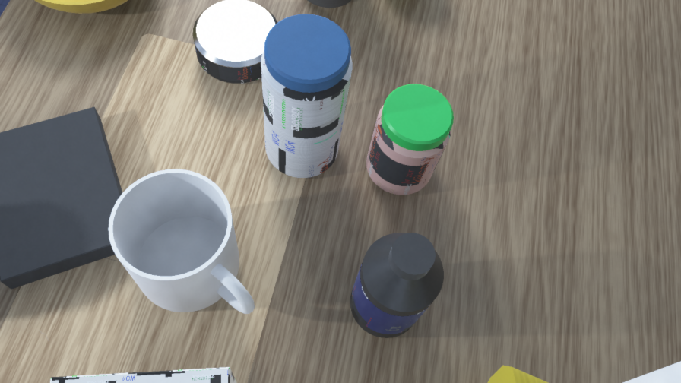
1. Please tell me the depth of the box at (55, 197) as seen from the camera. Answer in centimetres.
51.3cm
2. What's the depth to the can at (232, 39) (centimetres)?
58.5cm
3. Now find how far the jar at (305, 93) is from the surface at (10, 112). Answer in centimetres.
31.2cm
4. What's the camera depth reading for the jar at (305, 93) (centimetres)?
44.4cm
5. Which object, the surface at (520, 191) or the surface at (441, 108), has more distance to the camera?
the surface at (520, 191)
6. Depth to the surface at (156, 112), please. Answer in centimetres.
58.3cm
